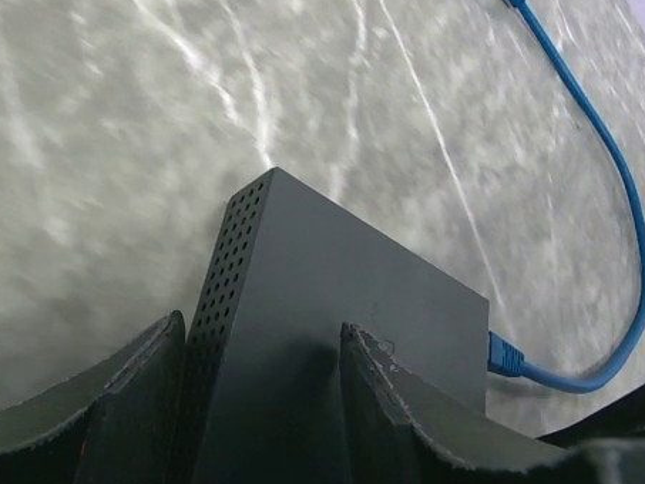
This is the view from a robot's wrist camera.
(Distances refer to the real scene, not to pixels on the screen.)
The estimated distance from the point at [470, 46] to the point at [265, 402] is 25.3cm.
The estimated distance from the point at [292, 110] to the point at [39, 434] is 16.1cm.
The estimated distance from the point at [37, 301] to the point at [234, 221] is 5.8cm.
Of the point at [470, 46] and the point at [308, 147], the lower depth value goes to the point at [308, 147].
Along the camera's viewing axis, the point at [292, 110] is 21.0cm out.
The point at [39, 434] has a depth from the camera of 7.0cm.
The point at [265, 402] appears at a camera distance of 13.4cm.
